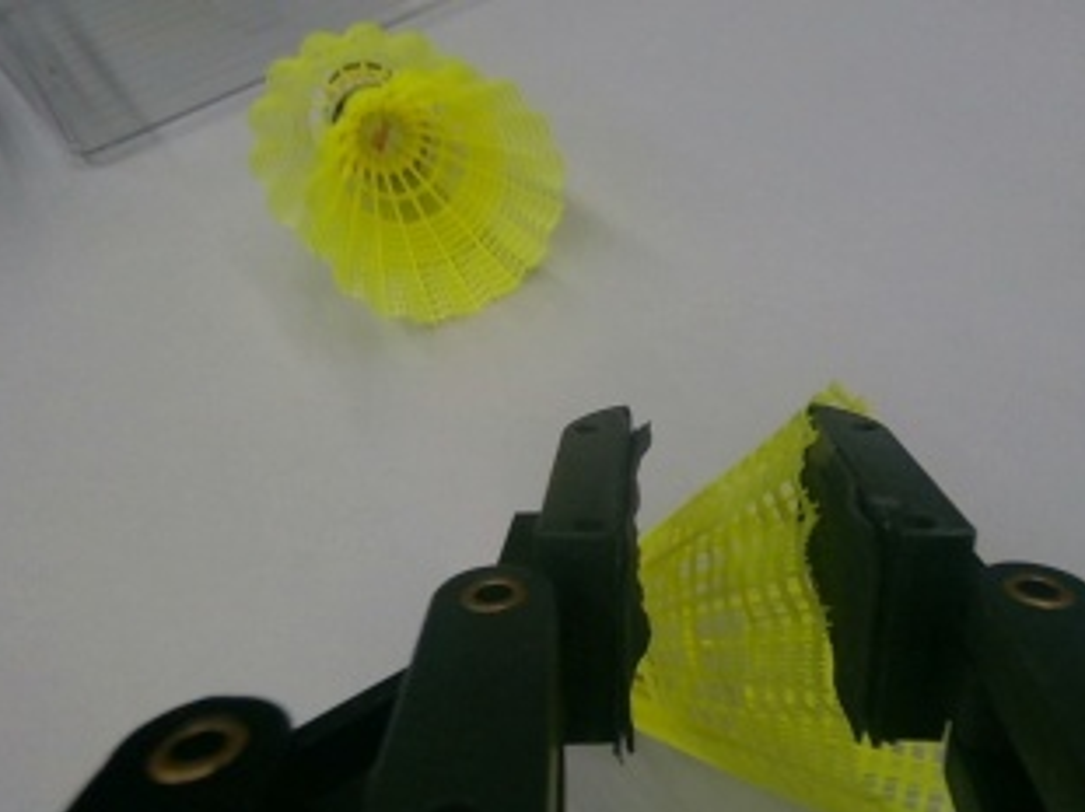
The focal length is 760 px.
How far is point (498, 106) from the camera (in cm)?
19.7
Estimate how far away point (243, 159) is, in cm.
26.2
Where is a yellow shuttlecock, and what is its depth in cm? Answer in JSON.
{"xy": [404, 152], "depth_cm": 22.3}
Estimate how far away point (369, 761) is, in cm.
6.4
